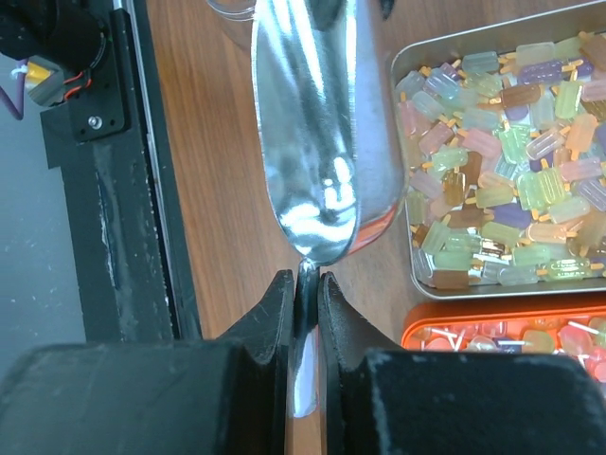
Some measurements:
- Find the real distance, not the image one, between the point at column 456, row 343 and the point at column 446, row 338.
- 9 mm
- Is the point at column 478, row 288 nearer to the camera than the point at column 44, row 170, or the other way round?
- the point at column 478, row 288
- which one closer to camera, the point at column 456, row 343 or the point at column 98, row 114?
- the point at column 456, row 343
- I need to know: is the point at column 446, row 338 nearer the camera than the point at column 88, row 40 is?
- yes
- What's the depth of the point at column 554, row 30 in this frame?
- 270 mm
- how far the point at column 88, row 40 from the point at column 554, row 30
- 416 mm
